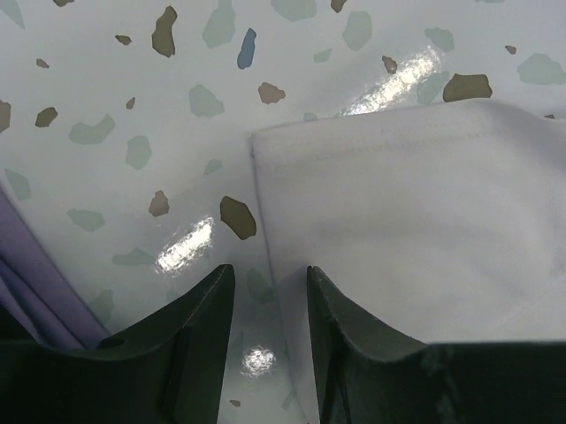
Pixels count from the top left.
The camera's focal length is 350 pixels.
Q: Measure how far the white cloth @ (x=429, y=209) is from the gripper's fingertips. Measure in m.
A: about 0.075 m
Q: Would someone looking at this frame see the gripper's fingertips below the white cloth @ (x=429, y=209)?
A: yes
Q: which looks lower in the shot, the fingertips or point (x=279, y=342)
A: point (x=279, y=342)
